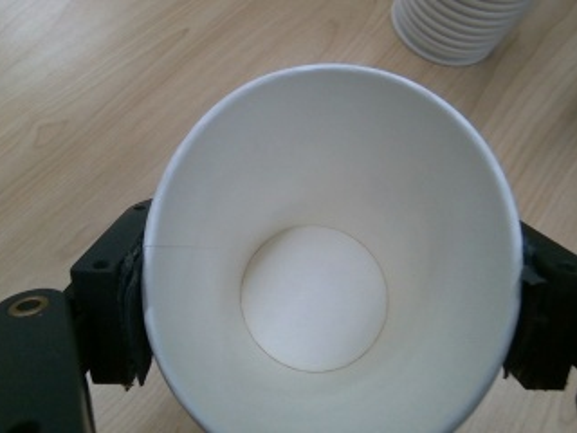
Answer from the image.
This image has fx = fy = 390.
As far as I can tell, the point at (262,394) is 0.082 m from the camera.
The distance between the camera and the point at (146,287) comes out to 0.073 m.
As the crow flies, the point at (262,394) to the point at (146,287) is 0.033 m.
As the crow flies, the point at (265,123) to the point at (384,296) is 0.065 m.
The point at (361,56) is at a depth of 0.247 m.
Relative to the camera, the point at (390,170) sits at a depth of 0.095 m.
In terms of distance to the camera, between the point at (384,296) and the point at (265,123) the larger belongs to the point at (384,296).
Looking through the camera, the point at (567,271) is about 0.069 m away.
